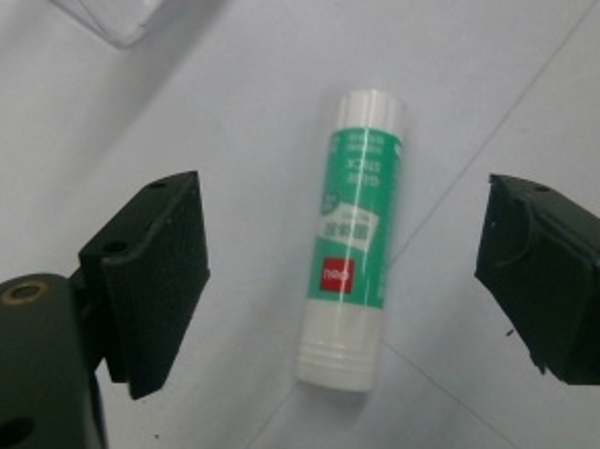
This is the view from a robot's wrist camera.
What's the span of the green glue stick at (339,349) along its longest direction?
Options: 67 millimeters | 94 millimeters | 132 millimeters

94 millimeters

